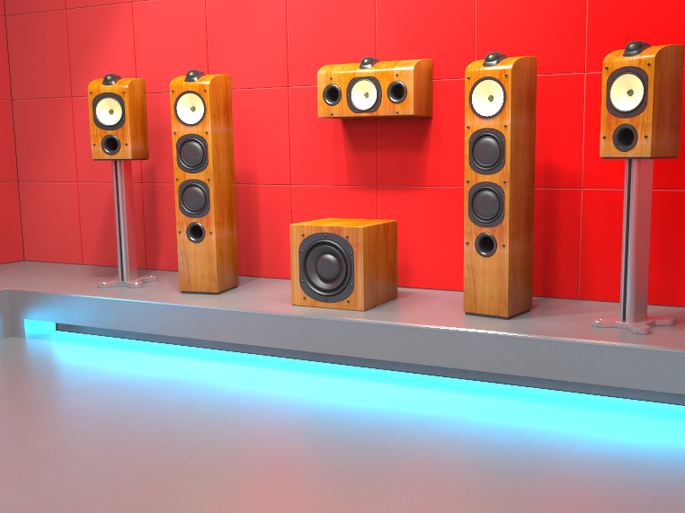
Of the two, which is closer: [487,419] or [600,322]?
[487,419]

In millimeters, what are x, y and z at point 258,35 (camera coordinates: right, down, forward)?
(-431, -1139, 4166)

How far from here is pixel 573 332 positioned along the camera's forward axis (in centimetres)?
291

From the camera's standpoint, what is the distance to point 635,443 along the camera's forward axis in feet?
8.09

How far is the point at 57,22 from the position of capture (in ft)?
15.8

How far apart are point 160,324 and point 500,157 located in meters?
1.71

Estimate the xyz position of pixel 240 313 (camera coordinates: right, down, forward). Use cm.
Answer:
(-44, 24, 346)

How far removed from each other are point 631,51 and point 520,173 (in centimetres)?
61

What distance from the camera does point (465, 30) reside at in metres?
3.64

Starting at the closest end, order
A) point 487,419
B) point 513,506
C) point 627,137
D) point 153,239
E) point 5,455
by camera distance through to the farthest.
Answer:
point 513,506 → point 5,455 → point 487,419 → point 627,137 → point 153,239

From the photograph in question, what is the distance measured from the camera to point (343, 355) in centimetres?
324

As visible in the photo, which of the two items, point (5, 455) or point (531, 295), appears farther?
point (531, 295)

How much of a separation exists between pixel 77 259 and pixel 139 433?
2.54 metres

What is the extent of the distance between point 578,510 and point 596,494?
0.40 feet

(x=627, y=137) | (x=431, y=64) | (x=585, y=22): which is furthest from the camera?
(x=431, y=64)

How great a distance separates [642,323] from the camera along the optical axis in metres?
2.93

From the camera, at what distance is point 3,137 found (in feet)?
16.5

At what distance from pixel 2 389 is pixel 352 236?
1.52 meters

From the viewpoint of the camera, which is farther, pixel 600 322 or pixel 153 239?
pixel 153 239

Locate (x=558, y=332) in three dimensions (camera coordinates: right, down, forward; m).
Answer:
(0.80, 0.28, 2.91)

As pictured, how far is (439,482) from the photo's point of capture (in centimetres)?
222

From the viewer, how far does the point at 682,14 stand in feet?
10.5

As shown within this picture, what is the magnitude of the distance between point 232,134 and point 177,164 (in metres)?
0.32
